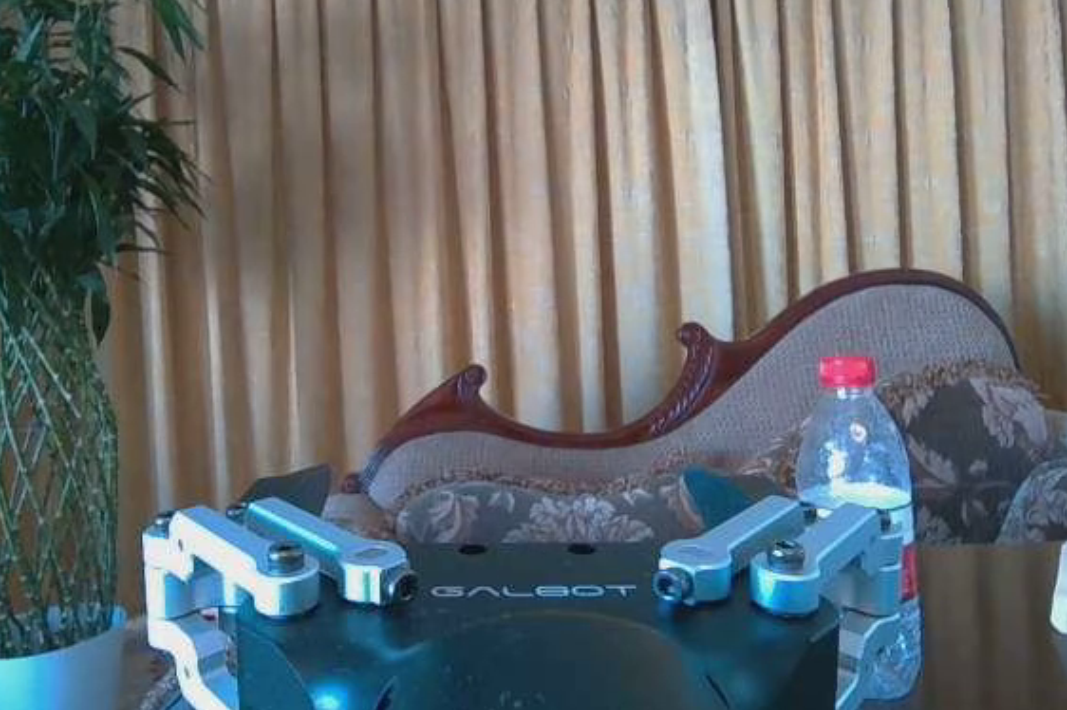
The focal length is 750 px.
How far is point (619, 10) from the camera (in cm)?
239.0
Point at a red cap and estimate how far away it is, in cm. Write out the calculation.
Position in the image: (838, 371)
Opposite edges: (819, 373), (874, 373)
Apparent size = 874 − 819 = 55 px
Real size ≈ 3.4 cm
Distance = focal length × real size ÷ apparent size = 750 × 3.4 ÷ 55 = 46.4 cm
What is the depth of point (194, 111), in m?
2.416
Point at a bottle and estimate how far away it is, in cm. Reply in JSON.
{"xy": [851, 452], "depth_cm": 46.0}
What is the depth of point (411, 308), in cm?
242.5
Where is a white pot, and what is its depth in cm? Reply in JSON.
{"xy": [44, 703], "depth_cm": 163.4}
